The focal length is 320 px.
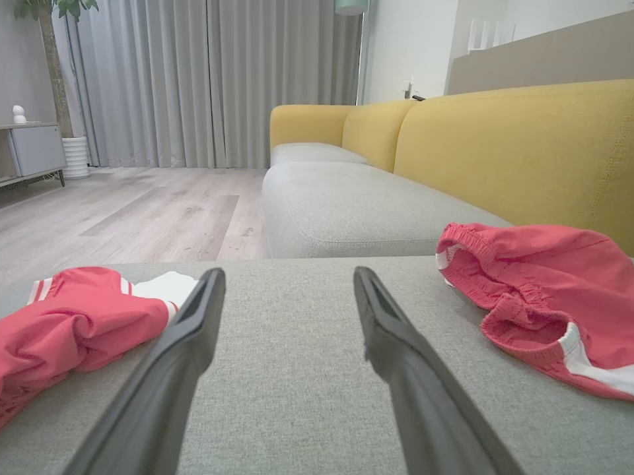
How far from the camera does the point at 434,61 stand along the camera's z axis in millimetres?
1963

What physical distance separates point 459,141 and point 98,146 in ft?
11.854

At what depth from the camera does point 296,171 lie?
130.7cm

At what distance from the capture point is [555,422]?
22.3 cm

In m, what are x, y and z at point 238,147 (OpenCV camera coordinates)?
(-0.872, -1.002, 3.575)

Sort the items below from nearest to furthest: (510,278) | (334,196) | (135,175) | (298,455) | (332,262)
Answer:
(298,455) → (510,278) → (332,262) → (334,196) → (135,175)

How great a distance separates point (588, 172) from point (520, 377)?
2.150ft

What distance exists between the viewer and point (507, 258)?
0.326 meters

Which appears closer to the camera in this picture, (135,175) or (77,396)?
(77,396)

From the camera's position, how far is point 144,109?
10.802 ft

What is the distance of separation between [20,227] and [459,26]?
99.61 inches

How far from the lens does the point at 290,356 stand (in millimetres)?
265

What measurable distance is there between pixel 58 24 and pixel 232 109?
70.41 inches

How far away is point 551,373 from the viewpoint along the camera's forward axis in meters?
0.260

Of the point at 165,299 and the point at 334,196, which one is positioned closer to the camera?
the point at 165,299

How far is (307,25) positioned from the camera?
10.875ft

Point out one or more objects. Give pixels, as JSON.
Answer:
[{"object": "shorts", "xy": [577, 311]}]

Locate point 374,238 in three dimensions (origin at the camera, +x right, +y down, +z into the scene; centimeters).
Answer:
(12.0, 0.3, 69.3)
